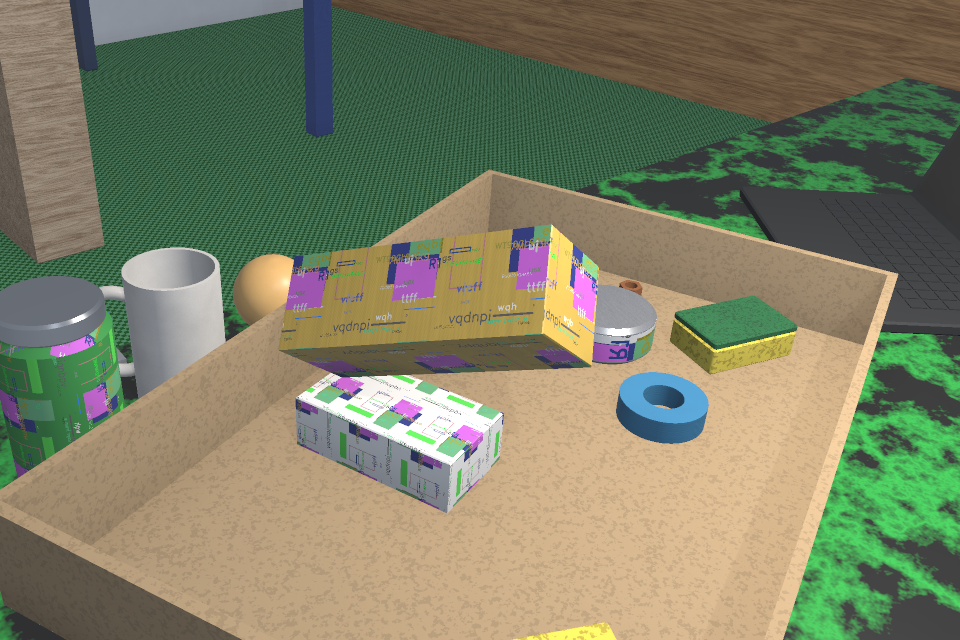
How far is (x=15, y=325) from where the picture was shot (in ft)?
1.82

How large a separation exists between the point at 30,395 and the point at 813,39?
10.522ft

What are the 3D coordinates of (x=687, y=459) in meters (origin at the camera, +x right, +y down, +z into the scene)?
(0.152, 0.102, 0.704)

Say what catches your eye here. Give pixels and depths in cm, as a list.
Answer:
- box [401, 434]: 63.9 cm

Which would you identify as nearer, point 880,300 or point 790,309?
point 880,300

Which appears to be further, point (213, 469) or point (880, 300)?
point (880, 300)

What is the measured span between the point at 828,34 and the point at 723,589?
3.05m

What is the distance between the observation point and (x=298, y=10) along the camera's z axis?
4461 mm

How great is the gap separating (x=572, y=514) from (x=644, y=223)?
1.196ft

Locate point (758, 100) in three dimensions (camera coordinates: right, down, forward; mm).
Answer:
(1007, -794, 3472)

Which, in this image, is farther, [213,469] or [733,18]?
[733,18]

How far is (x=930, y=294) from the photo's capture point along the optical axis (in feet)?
3.09

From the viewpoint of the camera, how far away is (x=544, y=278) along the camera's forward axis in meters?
0.55

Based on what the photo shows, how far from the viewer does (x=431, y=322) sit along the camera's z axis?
22.81 inches

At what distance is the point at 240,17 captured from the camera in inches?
167.18

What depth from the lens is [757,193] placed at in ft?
3.75

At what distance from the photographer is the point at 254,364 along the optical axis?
0.69 metres
